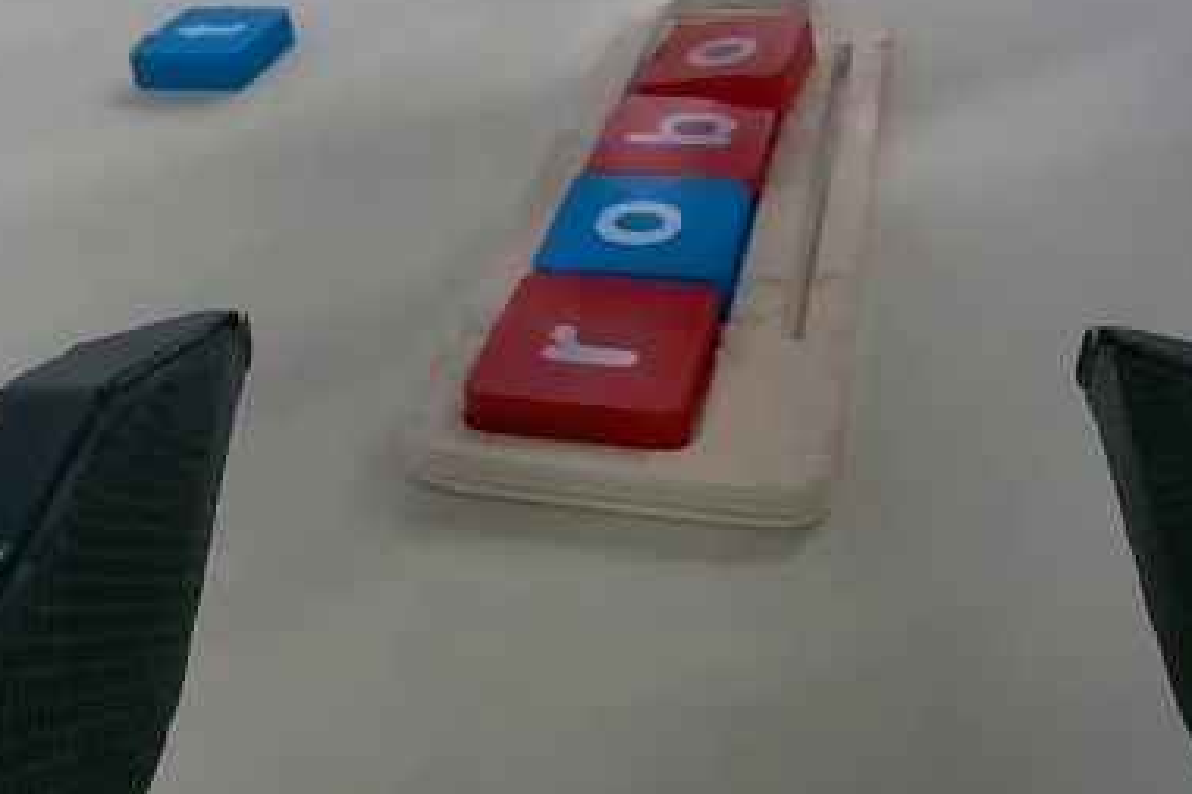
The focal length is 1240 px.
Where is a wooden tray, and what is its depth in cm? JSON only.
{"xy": [757, 466], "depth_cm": 15.6}
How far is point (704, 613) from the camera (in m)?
0.146
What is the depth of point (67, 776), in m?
0.067
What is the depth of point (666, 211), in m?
0.201
